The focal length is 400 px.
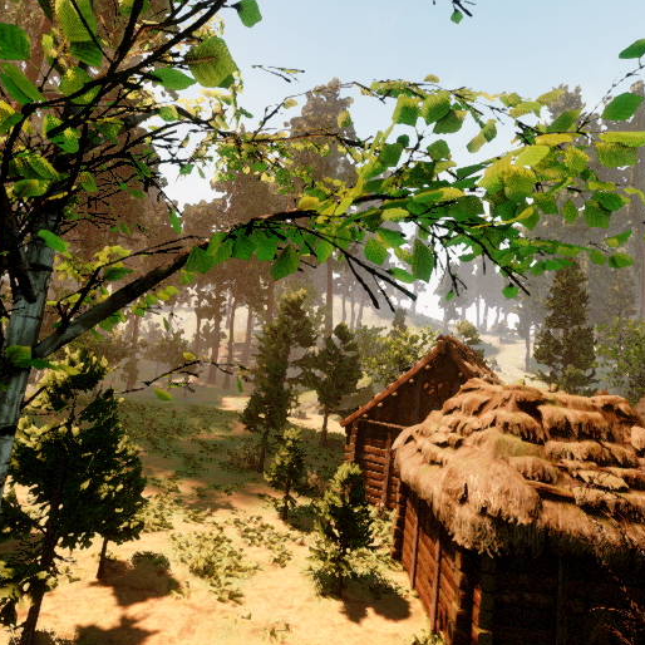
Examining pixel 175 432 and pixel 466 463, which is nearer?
pixel 466 463

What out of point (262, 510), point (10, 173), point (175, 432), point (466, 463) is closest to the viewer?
point (10, 173)

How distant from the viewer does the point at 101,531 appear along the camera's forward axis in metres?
8.37

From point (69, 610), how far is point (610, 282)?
301 ft

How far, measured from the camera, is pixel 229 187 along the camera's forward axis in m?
58.4

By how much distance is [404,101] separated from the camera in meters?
4.07

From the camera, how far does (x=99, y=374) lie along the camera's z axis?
8803 mm

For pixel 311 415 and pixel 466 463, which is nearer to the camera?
pixel 466 463

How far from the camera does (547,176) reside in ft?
13.0

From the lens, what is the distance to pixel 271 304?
191 ft

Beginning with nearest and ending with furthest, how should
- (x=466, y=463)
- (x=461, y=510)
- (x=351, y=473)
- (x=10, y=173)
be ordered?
(x=10, y=173) → (x=461, y=510) → (x=466, y=463) → (x=351, y=473)

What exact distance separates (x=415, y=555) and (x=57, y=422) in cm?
2264

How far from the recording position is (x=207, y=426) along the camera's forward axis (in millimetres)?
30829

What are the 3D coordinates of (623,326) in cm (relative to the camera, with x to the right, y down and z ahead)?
(5277, 50, 7307)

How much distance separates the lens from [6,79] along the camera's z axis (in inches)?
90.7

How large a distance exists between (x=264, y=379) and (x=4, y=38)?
102 feet

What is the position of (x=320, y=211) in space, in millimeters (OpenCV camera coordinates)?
(-31, -1388, 4899)

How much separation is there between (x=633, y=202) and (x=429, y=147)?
294ft

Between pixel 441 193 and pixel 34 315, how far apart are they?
438cm

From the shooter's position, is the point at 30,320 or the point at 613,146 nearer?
the point at 613,146

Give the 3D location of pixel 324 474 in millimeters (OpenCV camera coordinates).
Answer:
(52, 8578, 23442)

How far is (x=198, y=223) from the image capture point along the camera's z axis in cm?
5284

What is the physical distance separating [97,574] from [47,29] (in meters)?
39.8
